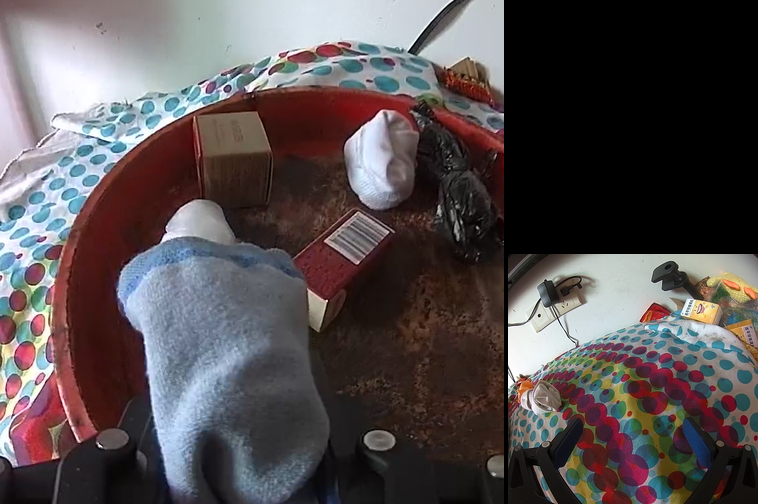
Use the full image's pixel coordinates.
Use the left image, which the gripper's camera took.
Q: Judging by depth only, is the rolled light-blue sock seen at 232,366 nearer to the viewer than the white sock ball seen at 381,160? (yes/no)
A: Yes.
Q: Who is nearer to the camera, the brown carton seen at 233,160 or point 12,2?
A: The brown carton seen at 233,160.
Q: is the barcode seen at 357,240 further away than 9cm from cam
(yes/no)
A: Yes.
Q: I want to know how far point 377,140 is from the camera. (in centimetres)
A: 24.1cm.
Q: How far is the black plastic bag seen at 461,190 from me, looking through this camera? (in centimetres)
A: 22.2cm.
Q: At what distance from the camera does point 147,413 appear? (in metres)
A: 0.088m.
